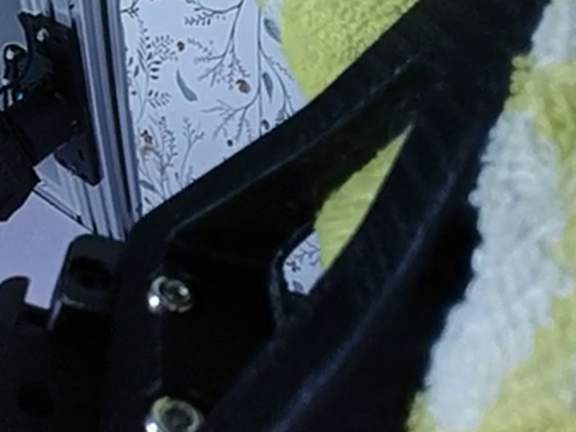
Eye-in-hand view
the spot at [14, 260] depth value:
687 mm
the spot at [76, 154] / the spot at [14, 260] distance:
201 mm
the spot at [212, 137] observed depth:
452 mm
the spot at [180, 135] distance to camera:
476 mm
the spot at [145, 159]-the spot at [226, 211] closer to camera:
The spot at [226, 211]
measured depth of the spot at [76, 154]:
588 mm
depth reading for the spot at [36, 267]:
685 mm
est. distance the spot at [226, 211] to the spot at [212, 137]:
380 mm
